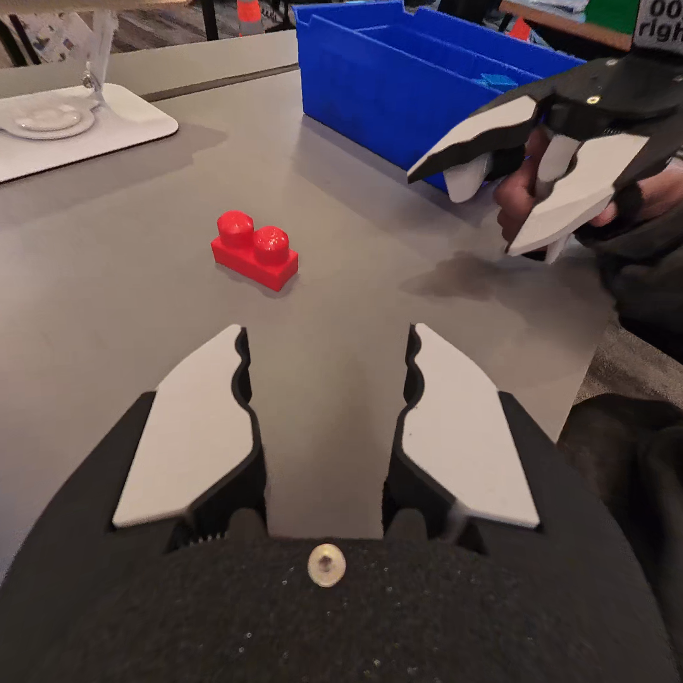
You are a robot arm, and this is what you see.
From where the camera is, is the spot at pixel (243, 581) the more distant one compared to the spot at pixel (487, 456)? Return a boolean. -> false
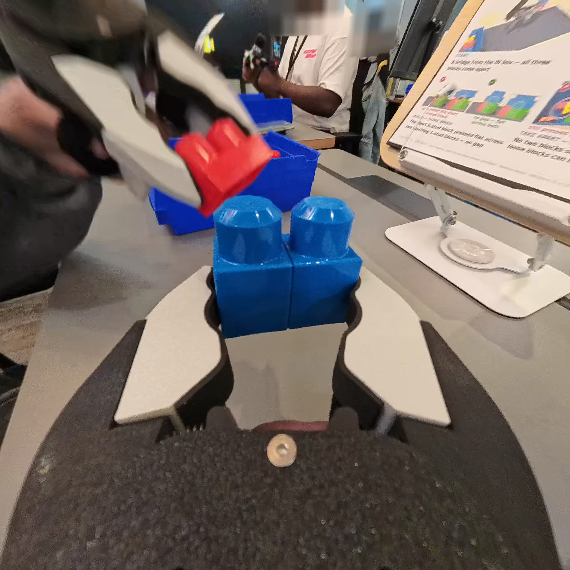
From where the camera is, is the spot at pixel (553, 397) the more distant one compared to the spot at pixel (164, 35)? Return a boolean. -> true
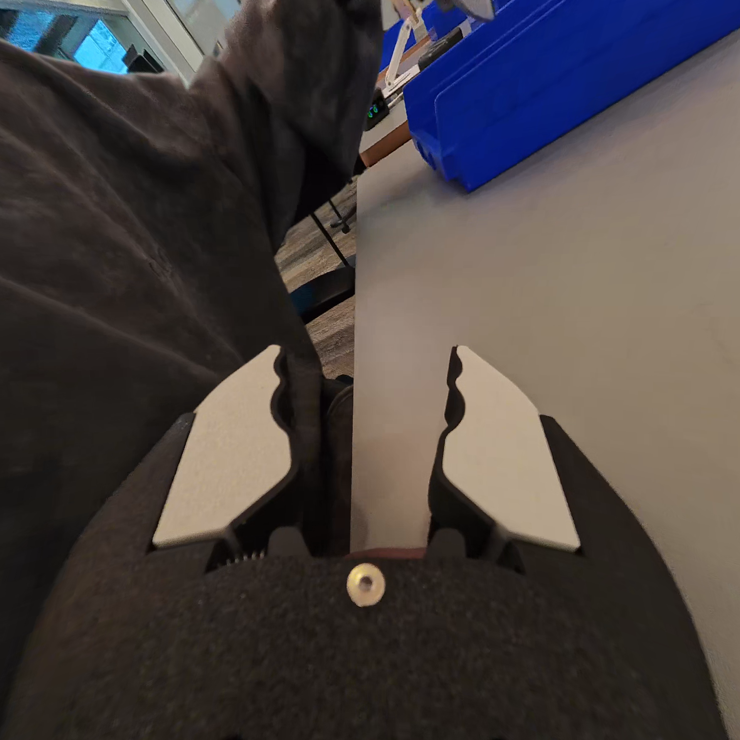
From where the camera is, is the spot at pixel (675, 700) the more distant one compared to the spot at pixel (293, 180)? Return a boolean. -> false
